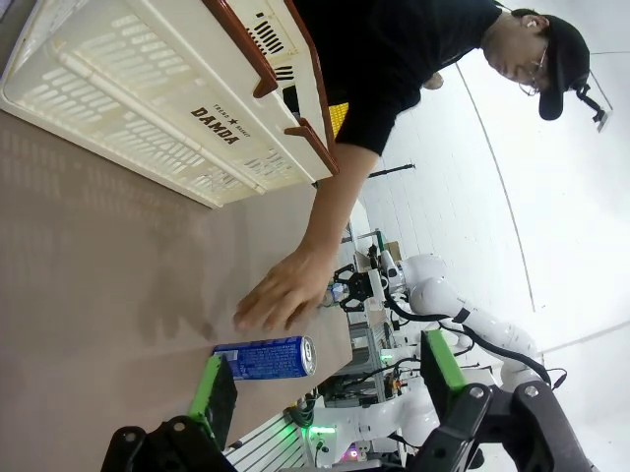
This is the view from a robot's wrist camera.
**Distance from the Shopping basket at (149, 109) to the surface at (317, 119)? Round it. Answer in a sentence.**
A straight line from the surface at (317, 119) to the Shopping basket at (149, 109) would be 28cm long.

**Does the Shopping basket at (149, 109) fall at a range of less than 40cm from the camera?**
Yes

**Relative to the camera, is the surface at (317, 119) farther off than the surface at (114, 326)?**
Yes

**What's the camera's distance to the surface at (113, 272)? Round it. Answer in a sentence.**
From the viewpoint of this photo, the surface at (113, 272) is 32cm away.

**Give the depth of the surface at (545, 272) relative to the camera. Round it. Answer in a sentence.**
The distance from the camera to the surface at (545, 272) is 322cm.

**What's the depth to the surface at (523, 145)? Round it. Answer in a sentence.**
From the viewpoint of this photo, the surface at (523, 145) is 338cm away.

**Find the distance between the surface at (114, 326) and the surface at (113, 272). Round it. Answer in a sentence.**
distance from the surface at (114, 326) to the surface at (113, 272) is roughly 5cm

